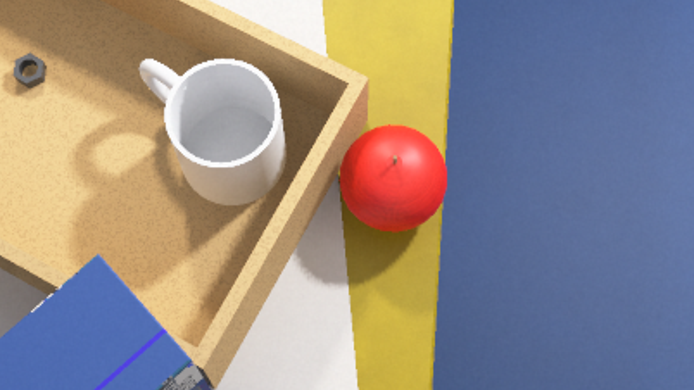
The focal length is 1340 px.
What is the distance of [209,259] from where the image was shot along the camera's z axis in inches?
33.49

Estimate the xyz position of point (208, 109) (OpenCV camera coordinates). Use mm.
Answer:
(-90, -56, 868)

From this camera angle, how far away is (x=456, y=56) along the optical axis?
1.64 m

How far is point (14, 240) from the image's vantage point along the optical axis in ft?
2.80

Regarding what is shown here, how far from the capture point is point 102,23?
0.90 m

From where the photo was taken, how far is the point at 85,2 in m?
0.90

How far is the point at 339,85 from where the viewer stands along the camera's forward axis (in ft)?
2.69

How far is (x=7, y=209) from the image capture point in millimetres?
861

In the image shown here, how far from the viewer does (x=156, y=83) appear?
849 mm

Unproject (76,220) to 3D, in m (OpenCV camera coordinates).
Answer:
(-0.174, 0.016, 0.859)

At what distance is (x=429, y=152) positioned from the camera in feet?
2.69
